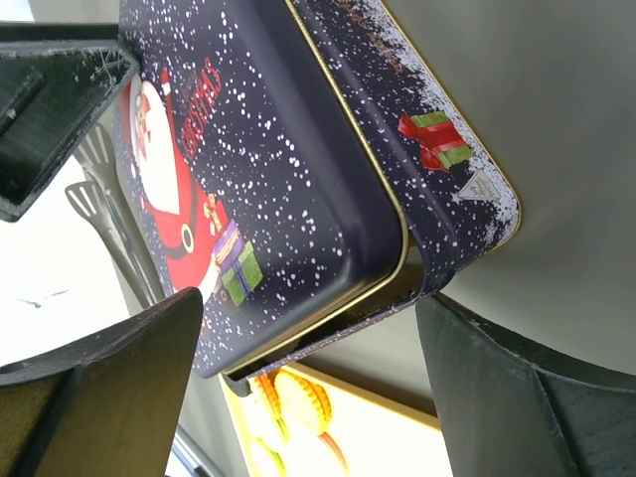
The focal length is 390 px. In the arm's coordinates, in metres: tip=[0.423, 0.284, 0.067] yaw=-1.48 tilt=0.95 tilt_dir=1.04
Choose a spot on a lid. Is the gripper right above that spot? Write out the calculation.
Lid: at (259, 149)
Where the gripper would land: (308, 294)
Offset right in the image: about 0.008 m (measured parallel to the ground, though from here the point appears left of the landing spot)
Offset up in the image: about 0.057 m
Image right, in the arm's axes = (cos(yaw), sin(yaw)) = (cos(-1.48), sin(-1.48)) = (0.091, -0.996)
Image up, in the arm's axes = (-sin(yaw), cos(yaw)) = (0.996, 0.091)
Move = offset right * image right + offset up * image up = 0.008 * (0.091, -0.996) + 0.057 * (0.996, 0.091) = (0.058, -0.003) m
New position = tip + move = (0.423, 0.284) + (0.058, -0.003) = (0.481, 0.281) m
Length of the move = sqrt(0.058^2 + (-0.003)^2) = 0.058 m
Lined up (within 0.02 m)? 0.058 >= 0.02, so no
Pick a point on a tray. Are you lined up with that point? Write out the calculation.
Tray: at (397, 441)
Where the gripper would land: (308, 294)
Offset right in the image: about 0.017 m
Offset up in the image: about -0.100 m
Image right, in the arm's axes = (cos(yaw), sin(yaw)) = (cos(-1.48), sin(-1.48)) = (0.091, -0.996)
Image up, in the arm's axes = (-sin(yaw), cos(yaw)) = (0.996, 0.091)
Move = offset right * image right + offset up * image up = 0.017 * (0.091, -0.996) + (-0.100) * (0.996, 0.091) = (-0.098, -0.026) m
New position = tip + move = (0.423, 0.284) + (-0.098, -0.026) = (0.325, 0.258) m
Length of the move = sqrt((-0.098)^2 + (-0.026)^2) = 0.101 m
Lined up (within 0.02 m)? 0.101 >= 0.02, so no
